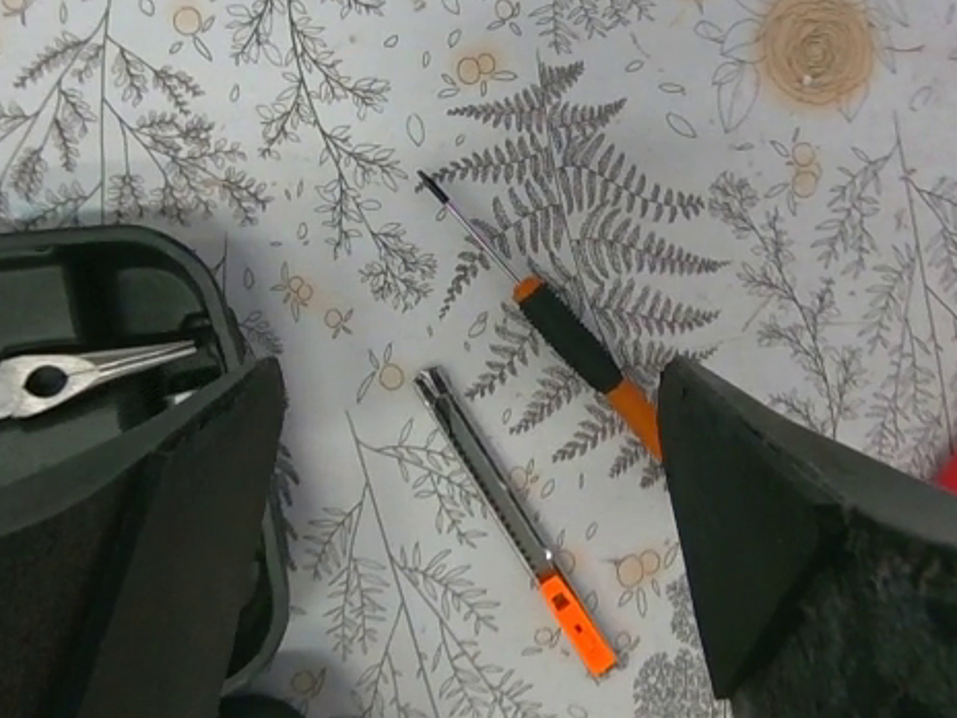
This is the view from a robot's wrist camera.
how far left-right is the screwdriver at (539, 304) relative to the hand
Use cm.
Maybe 2.3 cm to the right.
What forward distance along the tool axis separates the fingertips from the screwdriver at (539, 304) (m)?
It's 0.081 m.
